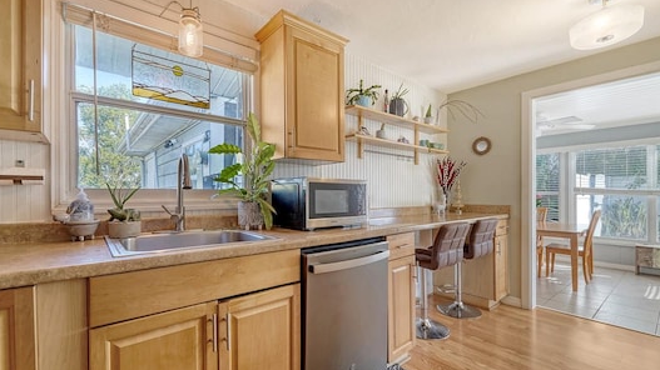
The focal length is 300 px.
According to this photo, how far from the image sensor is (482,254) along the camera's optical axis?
284 cm

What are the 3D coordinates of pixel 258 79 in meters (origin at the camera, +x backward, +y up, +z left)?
(-2.14, 0.76, 0.52)

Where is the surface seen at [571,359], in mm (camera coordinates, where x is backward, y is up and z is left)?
(-2134, -1222, -1683)

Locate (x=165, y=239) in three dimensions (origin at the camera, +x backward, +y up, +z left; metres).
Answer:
(-1.56, -0.29, 0.88)

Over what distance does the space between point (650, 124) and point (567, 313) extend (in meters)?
3.80

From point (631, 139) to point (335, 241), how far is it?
580cm

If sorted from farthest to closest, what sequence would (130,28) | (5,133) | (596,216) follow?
(596,216)
(130,28)
(5,133)

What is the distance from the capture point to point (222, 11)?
1.97 meters

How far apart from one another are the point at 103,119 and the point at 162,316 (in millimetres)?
1171

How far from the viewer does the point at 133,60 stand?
170 cm

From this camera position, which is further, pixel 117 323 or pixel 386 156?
pixel 386 156

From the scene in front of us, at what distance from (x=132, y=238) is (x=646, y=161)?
6.69 metres

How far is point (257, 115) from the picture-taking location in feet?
7.03

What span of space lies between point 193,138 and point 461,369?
2346mm

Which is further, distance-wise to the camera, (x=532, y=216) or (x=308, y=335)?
(x=532, y=216)

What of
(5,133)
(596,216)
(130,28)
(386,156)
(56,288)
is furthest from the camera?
(596,216)

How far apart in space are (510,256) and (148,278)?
3.43 m

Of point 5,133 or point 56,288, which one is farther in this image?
point 5,133

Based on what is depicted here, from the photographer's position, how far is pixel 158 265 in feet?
3.38

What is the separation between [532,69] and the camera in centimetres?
313

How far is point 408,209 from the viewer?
10.8ft

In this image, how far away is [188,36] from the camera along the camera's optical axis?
4.57 feet

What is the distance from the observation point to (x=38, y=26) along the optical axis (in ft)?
3.66
